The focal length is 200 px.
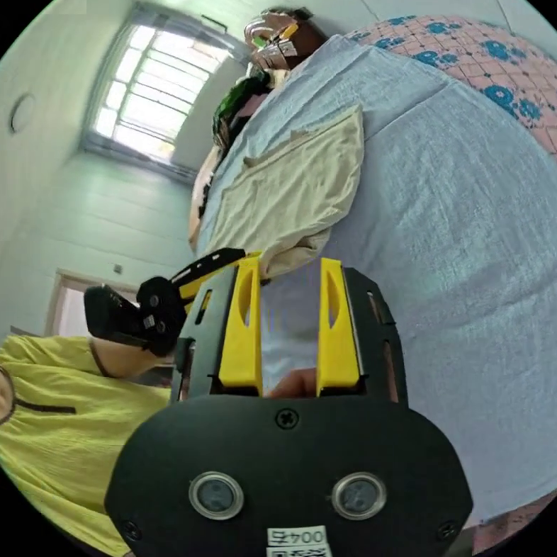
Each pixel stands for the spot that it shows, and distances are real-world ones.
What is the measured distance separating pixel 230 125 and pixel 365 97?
4.974ft

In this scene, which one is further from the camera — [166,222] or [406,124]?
[166,222]

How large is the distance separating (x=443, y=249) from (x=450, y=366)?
120mm

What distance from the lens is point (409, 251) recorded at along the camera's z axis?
0.191 meters

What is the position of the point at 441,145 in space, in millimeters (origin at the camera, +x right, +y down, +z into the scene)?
(200, -164, 157)

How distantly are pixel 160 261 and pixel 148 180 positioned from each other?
1.634 meters

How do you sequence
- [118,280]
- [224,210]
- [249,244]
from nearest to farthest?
[249,244] < [224,210] < [118,280]

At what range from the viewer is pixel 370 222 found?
0.770ft

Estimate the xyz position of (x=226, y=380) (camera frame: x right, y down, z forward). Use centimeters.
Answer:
(-1.8, 3.5, 6.2)

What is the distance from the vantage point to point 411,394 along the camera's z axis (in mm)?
161

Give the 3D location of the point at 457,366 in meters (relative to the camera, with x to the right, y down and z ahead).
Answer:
(0.171, 0.089, 0.130)

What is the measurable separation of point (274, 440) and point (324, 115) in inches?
19.70

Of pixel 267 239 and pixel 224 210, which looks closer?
pixel 267 239

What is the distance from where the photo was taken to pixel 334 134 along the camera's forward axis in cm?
28.8

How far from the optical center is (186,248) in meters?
2.840

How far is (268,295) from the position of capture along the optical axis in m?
0.389

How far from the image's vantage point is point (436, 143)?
161 mm

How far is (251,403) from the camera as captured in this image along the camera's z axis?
0.163 ft

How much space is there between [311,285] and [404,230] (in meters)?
0.159

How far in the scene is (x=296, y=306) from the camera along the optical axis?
32.4cm

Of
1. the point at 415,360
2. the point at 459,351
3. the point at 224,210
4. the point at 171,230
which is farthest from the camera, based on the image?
the point at 171,230

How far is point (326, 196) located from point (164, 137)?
3855 millimetres

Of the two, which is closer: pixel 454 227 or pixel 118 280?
pixel 454 227
